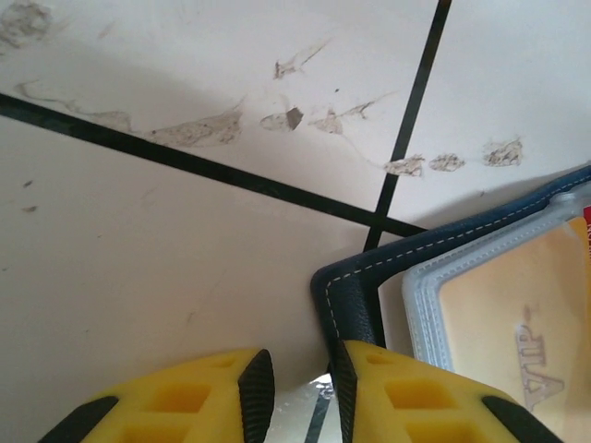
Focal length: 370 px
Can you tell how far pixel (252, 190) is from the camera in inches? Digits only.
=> 3.3
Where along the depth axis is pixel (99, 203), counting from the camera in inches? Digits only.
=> 2.9
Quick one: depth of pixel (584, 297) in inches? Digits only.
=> 4.2
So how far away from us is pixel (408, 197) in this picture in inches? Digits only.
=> 3.8
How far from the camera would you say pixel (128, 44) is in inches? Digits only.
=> 2.8
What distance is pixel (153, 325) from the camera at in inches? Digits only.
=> 3.2
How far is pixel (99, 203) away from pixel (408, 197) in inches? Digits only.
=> 2.9
